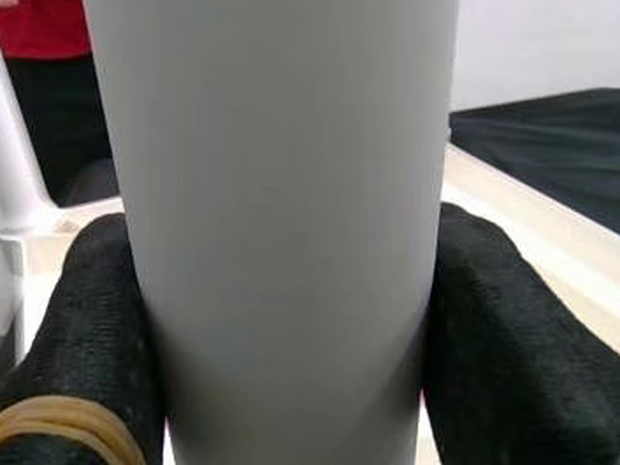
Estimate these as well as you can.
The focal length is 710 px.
Input: What distance separates the surface at [554, 300] from the camera, in inches?
Output: 3 inches.
Input: In this picture, how far from the camera is the surface at [218, 422], in inches?
Output: 3 inches.
Input: In this image, is the surface at [424, 264] over 6 inches away from the camera? Yes or no?
Output: No.
Input: what is distance of the surface at [410, 441] to the camera
(Unit: inches)
Output: 4 inches.
Input: Let me check the distance from the surface at [554, 300] to the surface at [7, 164]. (Unit: inches)
Output: 22 inches.
